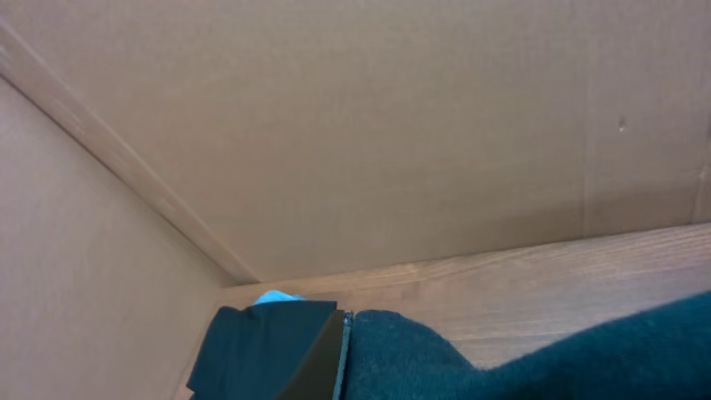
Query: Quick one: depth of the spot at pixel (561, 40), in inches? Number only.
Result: 16.0
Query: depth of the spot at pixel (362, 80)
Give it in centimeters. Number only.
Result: 46.7
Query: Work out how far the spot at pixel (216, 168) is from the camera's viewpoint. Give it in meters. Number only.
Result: 0.609
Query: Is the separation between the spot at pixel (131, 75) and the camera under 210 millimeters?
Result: No
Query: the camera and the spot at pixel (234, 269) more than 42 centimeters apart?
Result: Yes
